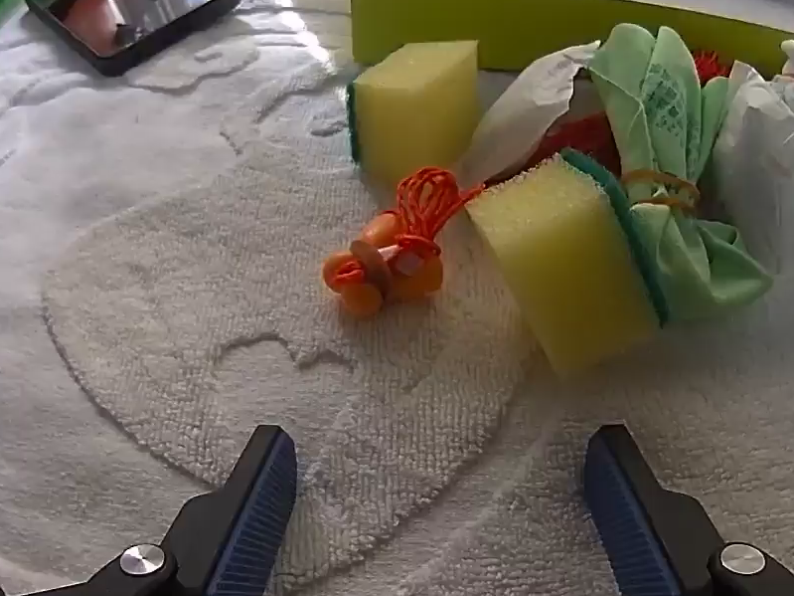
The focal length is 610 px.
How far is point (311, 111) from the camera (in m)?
0.204
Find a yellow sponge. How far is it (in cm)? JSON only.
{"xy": [553, 227], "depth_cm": 11.2}
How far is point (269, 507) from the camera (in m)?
0.100
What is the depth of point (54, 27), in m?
0.253
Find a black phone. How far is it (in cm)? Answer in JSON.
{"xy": [122, 2], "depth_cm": 25.1}
